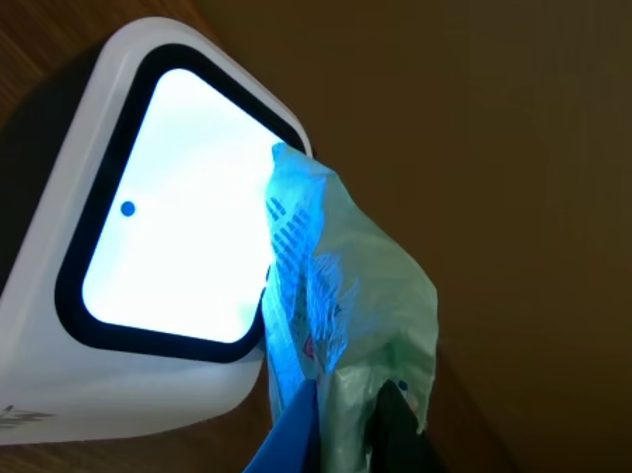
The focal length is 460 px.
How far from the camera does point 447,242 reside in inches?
13.17

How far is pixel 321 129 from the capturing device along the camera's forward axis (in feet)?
0.978

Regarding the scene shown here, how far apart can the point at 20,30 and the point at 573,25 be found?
9.12 inches

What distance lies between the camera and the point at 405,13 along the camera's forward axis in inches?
8.82

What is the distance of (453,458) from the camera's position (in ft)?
1.466

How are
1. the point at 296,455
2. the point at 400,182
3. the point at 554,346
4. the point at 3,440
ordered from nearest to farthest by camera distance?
1. the point at 296,455
2. the point at 3,440
3. the point at 400,182
4. the point at 554,346

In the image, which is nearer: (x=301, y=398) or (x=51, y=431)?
(x=301, y=398)

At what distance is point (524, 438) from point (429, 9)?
0.517m

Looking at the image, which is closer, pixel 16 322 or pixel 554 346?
pixel 16 322

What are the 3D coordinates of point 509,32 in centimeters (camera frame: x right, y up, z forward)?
(9.3, 9.8, 21.1)

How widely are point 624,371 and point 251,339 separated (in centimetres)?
36.2

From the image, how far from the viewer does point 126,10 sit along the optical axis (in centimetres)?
21.7

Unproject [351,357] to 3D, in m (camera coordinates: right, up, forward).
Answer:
(0.007, -0.022, 0.083)

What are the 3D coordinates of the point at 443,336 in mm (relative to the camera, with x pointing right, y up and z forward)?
(124, -97, 433)

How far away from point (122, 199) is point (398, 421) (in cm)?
8.6

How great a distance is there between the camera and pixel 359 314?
8.9 centimetres

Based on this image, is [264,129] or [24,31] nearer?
[264,129]

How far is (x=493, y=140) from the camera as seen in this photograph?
25.7 centimetres

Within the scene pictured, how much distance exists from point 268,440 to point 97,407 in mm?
81

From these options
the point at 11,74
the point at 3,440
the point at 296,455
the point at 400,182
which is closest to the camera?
the point at 296,455

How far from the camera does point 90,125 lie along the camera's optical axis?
10.8cm

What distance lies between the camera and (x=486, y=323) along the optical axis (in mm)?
392

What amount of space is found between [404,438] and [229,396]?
106 mm
